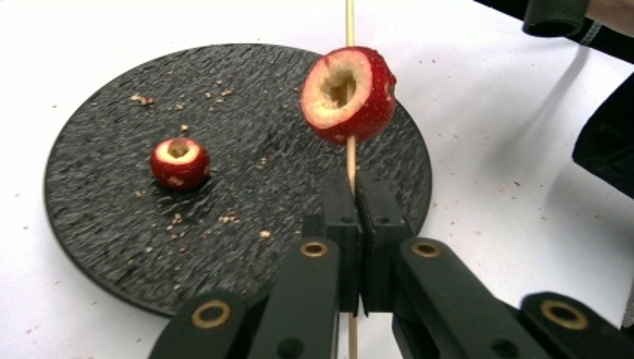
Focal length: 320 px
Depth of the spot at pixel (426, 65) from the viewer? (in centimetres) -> 31.2 cm
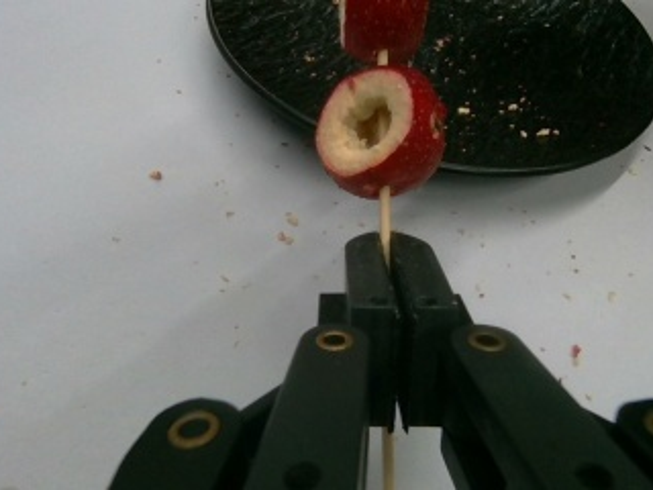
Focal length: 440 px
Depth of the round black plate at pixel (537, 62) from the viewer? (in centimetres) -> 21.0 cm
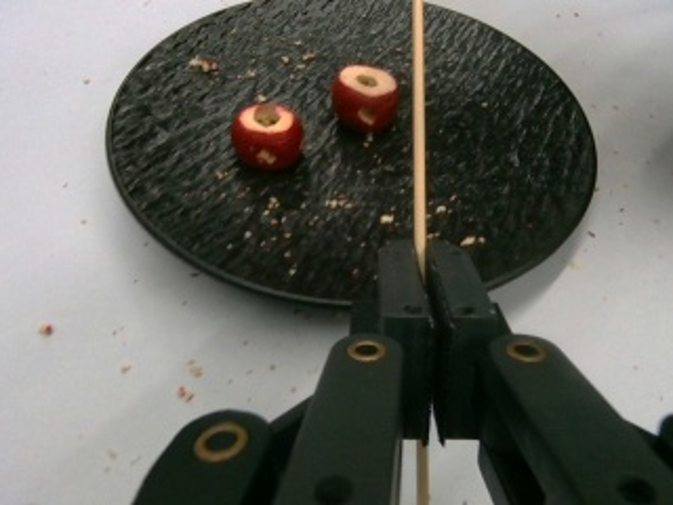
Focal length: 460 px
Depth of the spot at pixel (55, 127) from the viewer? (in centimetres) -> 22.3 cm
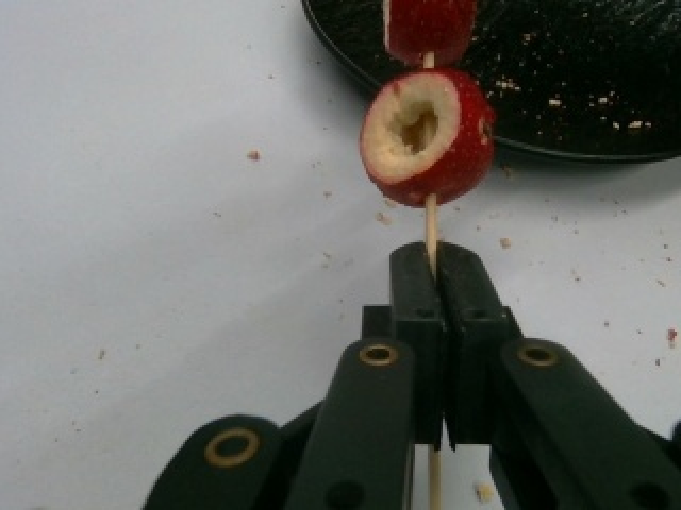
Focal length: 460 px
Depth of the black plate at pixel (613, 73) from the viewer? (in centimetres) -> 20.3 cm
